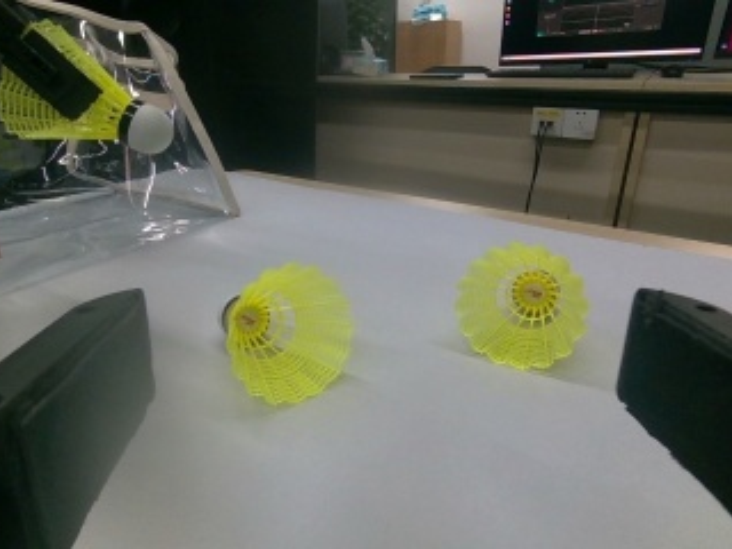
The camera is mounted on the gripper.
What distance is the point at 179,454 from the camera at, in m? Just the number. 0.199
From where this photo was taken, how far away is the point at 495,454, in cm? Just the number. 20.3
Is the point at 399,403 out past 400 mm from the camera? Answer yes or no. No
